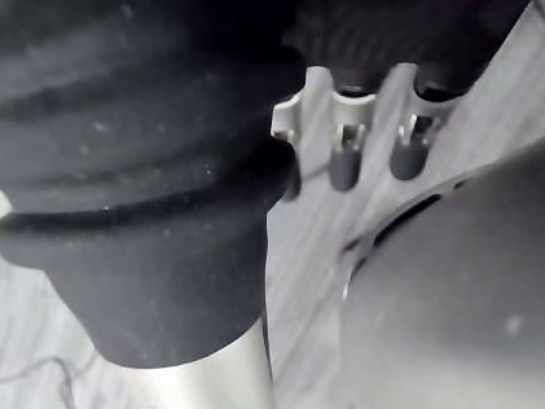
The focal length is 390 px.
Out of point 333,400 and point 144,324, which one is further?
point 333,400

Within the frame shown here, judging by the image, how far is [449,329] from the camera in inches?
5.12

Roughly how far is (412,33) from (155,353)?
0.068m

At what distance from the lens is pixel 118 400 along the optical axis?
2.872ft

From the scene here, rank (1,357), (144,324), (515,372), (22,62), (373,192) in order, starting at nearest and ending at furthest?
(22,62), (144,324), (515,372), (373,192), (1,357)

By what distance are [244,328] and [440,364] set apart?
0.304 ft

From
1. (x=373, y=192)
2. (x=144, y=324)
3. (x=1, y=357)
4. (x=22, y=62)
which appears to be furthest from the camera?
(x=1, y=357)

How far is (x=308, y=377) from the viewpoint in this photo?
0.644 meters

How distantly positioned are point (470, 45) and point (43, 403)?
4.040ft

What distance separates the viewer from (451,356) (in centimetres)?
12.6

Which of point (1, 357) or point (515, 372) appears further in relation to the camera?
point (1, 357)

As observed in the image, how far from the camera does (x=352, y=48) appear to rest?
0.069m

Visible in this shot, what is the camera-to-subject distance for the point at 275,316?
68.1cm

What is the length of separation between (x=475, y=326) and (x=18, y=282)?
119.4cm

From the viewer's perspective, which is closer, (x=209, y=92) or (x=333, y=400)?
(x=209, y=92)

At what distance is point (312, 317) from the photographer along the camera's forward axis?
0.643 metres

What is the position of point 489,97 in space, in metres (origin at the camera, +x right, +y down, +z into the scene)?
(0.317, -0.156, 0.548)

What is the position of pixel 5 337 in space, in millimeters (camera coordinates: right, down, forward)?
(-709, 358, 1082)

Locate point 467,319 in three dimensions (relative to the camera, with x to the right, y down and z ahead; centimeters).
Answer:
(6.8, 4.0, 12.4)

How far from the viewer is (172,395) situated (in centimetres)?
6.4

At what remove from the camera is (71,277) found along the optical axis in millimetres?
56

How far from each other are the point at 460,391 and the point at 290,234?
55.0 centimetres

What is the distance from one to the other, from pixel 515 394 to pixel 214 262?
0.336 feet
